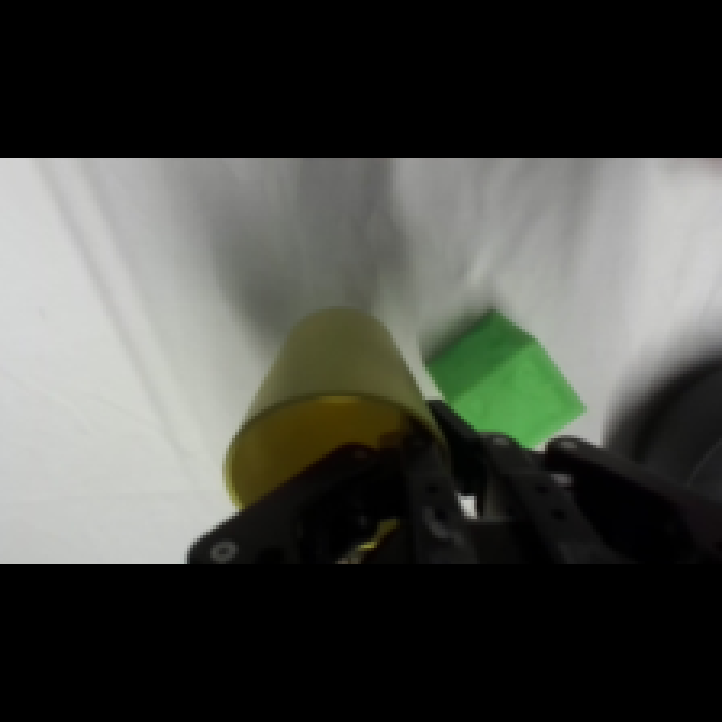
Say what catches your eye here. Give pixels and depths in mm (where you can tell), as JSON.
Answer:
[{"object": "green cube", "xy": [504, 381], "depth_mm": 202}, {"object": "yellow cup", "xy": [330, 404]}]

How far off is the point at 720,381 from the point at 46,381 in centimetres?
41.0

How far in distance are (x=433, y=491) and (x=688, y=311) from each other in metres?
0.26

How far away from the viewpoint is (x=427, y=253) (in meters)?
0.22

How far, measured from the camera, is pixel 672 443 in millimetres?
242

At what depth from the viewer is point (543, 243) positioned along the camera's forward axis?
8.91 inches

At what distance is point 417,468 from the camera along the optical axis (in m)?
0.10

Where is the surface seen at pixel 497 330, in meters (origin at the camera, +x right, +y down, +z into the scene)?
(0.078, -0.017, 0.222)

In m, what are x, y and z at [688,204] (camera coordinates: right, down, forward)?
(0.188, -0.090, 0.225)

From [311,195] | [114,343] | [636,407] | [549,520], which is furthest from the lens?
[636,407]

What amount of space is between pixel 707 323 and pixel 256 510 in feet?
1.00

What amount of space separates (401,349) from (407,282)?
42 millimetres

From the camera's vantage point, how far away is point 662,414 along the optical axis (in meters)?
0.27

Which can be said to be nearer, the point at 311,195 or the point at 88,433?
the point at 311,195

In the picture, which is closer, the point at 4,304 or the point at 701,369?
the point at 4,304

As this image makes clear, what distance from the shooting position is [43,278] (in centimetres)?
21.2

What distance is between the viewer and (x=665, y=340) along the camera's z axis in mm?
257

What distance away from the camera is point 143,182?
0.648ft
